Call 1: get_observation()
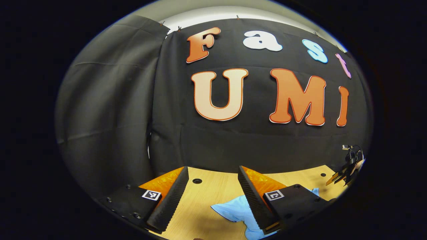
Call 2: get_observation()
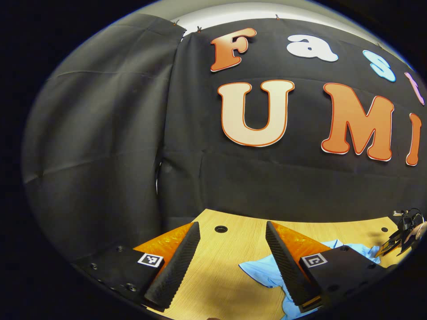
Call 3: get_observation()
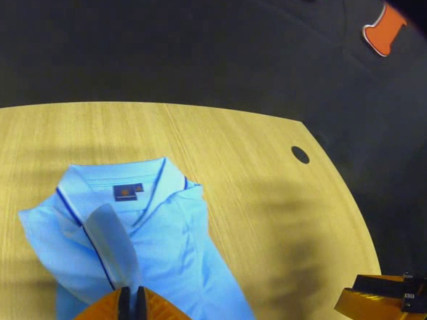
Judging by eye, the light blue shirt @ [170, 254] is 23.8 cm from the camera.
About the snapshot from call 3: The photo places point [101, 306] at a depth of 9.2 cm.
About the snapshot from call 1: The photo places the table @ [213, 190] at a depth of 46.2 cm.
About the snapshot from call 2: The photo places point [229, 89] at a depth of 57.8 cm.
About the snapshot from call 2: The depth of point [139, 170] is 53.9 cm.
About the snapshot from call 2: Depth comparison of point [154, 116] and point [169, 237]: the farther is point [154, 116].
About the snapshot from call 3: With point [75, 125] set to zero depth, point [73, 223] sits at -13.8 cm.
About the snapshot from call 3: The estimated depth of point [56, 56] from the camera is 27.5 cm.
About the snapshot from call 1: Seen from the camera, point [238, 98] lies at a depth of 53.5 cm.
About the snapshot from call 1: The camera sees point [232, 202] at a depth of 35.0 cm.
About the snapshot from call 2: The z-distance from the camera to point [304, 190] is 49.5 cm.
